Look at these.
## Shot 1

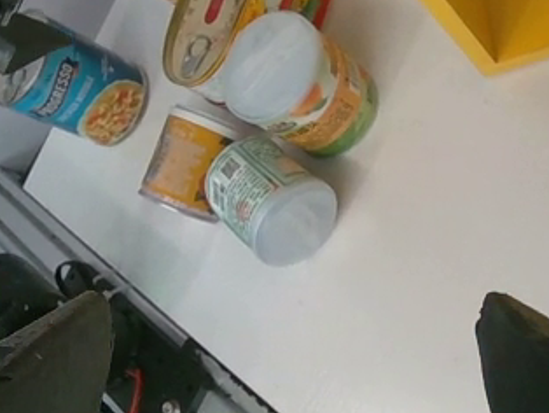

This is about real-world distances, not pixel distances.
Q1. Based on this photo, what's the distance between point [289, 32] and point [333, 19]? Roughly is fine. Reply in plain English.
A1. approx 11 centimeters

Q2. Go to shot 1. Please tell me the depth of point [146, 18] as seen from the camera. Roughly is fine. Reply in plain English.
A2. About 67 centimeters.

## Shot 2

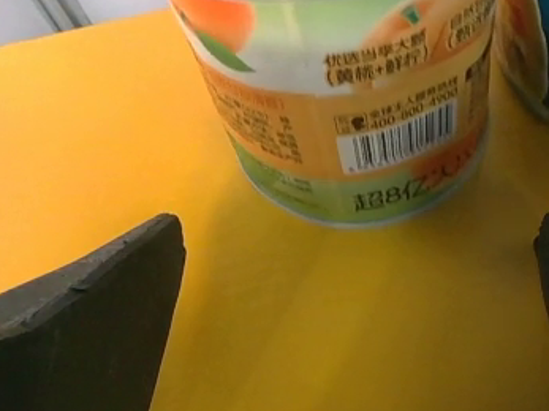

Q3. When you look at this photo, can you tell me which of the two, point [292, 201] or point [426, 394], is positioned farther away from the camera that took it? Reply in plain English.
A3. Point [292, 201] is more distant.

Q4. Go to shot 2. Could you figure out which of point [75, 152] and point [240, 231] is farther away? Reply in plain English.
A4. That's point [75, 152].

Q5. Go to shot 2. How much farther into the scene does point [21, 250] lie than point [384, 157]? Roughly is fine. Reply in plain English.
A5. Just about 4 centimeters.

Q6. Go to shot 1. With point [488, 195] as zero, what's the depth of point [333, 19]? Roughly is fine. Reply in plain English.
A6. It's 11 centimeters farther away.

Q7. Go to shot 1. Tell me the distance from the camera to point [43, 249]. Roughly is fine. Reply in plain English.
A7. It's about 68 centimeters away.

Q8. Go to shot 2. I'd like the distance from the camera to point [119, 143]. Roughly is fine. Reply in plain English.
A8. Roughly 19 centimeters.

